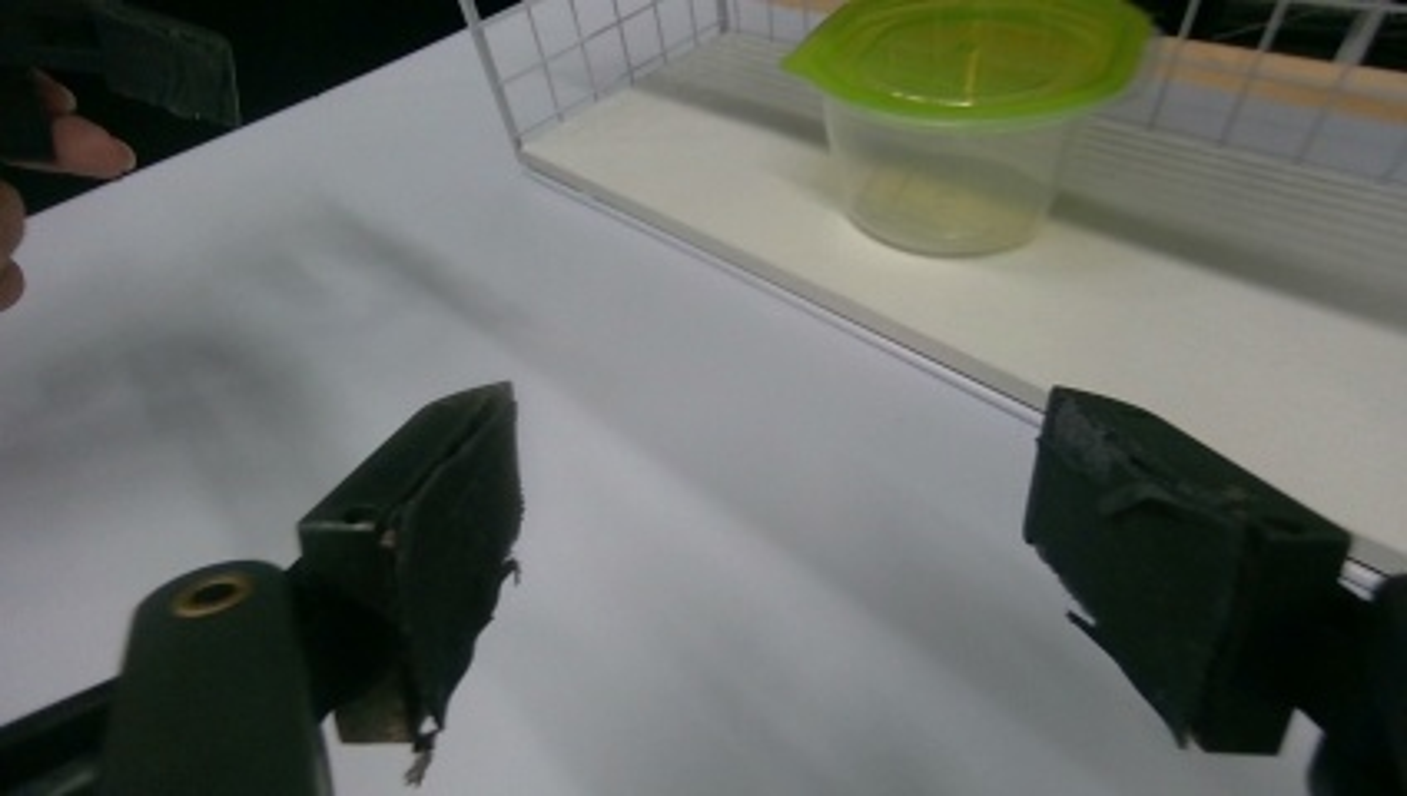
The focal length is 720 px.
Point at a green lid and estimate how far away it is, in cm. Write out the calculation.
Position in the image: (960, 61)
Edge pixels: (784, 61), (1139, 61)
Apparent size = 1139 − 784 = 355 px
Physical size ≈ 10.5 cm
Depth = focal length × physical size ÷ apparent size = 720 × 10.5 ÷ 355 = 21.3 cm
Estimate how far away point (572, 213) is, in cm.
33.6
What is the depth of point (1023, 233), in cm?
24.7
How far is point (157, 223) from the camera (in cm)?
38.5
